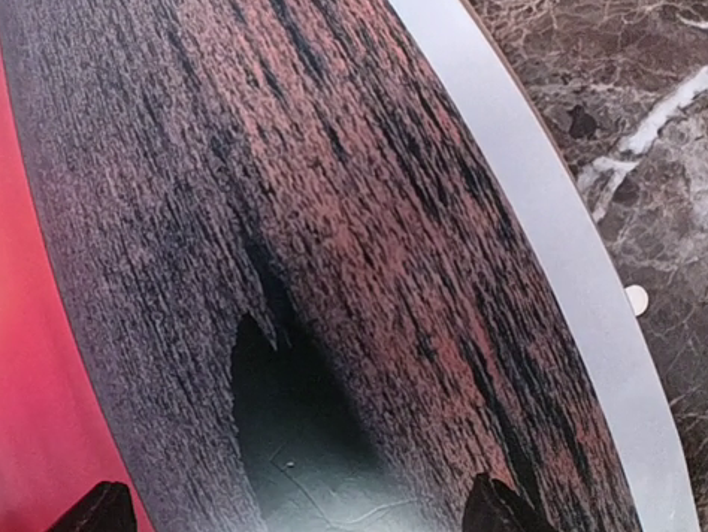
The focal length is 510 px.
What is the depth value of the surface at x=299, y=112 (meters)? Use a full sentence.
The camera sees the surface at x=299, y=112 at a depth of 0.13 m.
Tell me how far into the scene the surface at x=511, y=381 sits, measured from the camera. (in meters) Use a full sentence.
From the viewpoint of this photo, the surface at x=511, y=381 is 0.12 m away.
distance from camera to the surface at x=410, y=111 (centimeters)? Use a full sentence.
The camera sees the surface at x=410, y=111 at a depth of 13 cm.
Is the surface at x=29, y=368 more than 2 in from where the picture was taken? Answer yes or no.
Yes.
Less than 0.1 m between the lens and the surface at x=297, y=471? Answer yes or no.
No.
